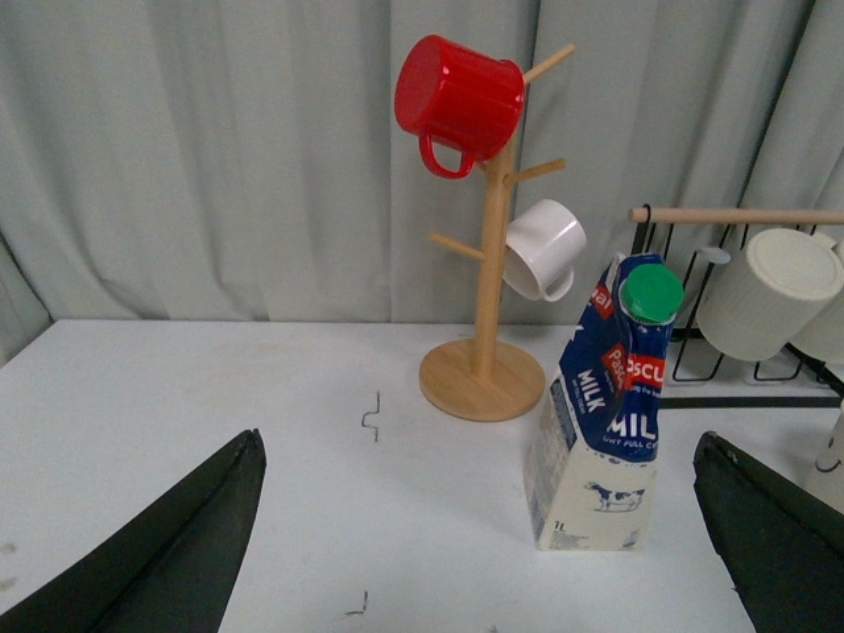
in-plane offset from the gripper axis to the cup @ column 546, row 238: 4.0 inches right, 3.7 inches down
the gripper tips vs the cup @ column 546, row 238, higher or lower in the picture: lower
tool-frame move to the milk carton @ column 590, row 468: 3.6 inches right, 6.3 inches down, 5.9 inches forward
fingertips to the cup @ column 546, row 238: 15.1 inches
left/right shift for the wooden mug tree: 2.0 inches right
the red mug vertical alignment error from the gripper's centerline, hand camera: 1.1 inches up
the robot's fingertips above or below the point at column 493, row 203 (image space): below
